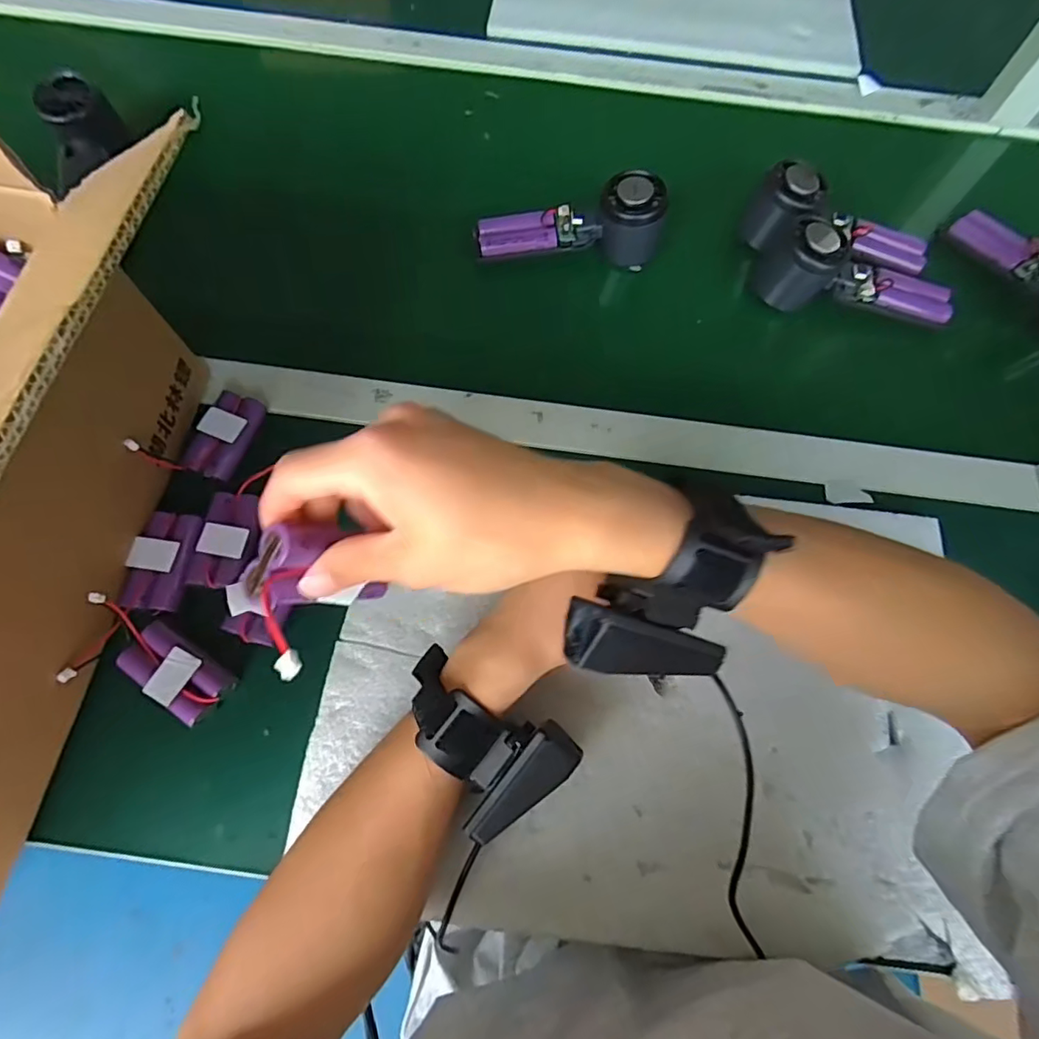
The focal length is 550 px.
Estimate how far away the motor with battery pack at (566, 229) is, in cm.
46.8
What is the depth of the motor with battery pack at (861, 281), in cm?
45.9
